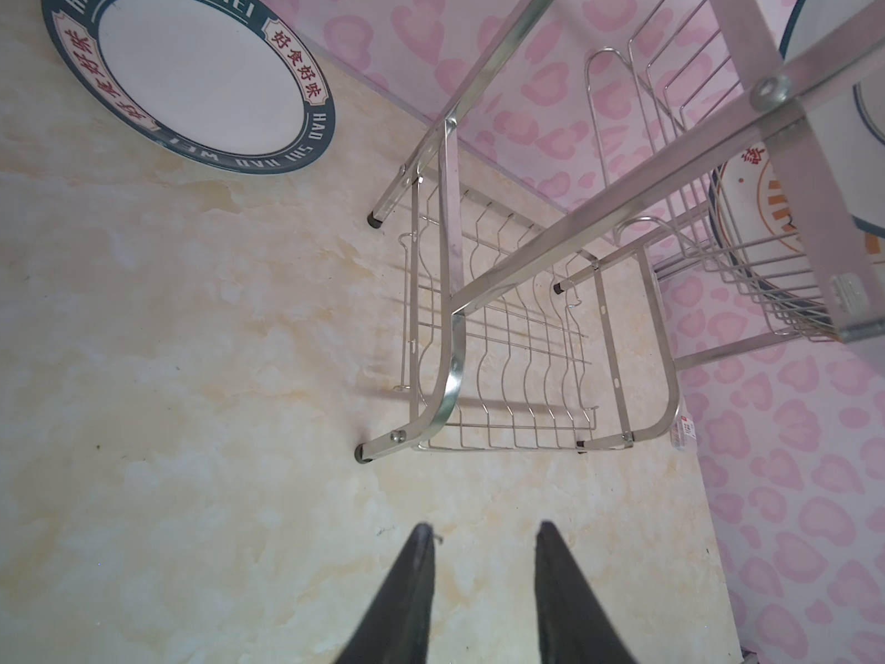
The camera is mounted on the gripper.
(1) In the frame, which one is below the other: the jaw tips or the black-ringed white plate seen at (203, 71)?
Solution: the jaw tips
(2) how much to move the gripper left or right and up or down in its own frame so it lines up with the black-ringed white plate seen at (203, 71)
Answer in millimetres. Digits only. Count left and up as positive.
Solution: [244, 134]
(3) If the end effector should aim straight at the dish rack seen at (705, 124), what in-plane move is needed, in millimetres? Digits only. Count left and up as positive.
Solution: [-78, 90]
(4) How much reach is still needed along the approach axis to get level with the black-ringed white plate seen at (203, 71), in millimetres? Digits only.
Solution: 335
